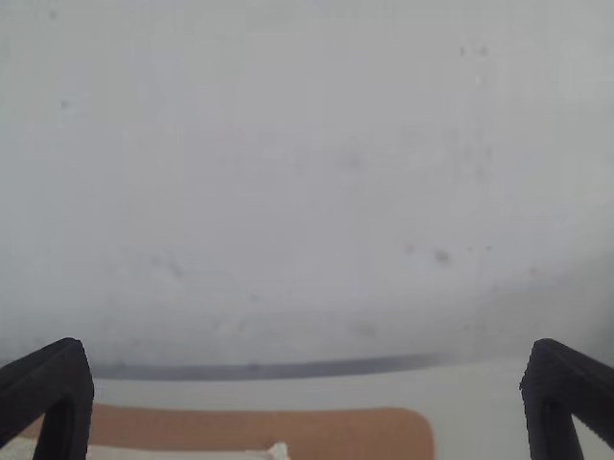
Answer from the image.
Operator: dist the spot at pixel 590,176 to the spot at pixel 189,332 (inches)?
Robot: 28.2 inches.
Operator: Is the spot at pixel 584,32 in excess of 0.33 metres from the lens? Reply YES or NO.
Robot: YES.
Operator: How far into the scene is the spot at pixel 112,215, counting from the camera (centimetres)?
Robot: 79.6 centimetres.
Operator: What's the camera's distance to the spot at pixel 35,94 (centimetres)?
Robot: 70.8 centimetres.
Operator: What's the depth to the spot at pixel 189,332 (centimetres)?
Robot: 88.7 centimetres.
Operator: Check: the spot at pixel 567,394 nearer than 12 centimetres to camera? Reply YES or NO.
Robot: YES.
